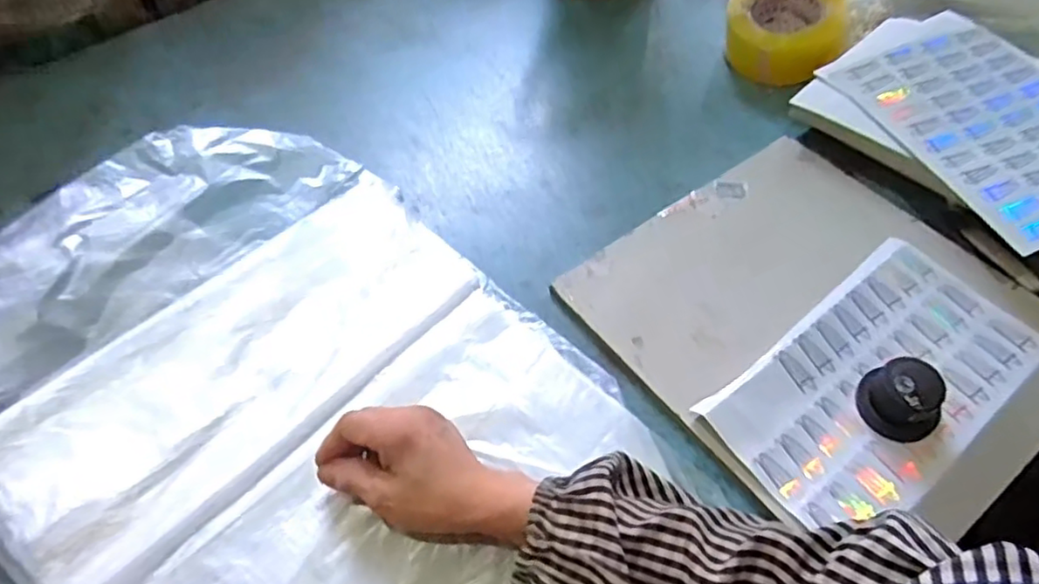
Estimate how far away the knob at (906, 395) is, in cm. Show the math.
Endpoints: (854, 397), (946, 397)
Real size ≈ 6.7 cm
Size in pixels = 946 - 854 = 92 px
Focal length ≈ 670 px
Distance from the camera = focal length × real size / size in pixels = 670 × 6.7 / 92 = 48.8 cm
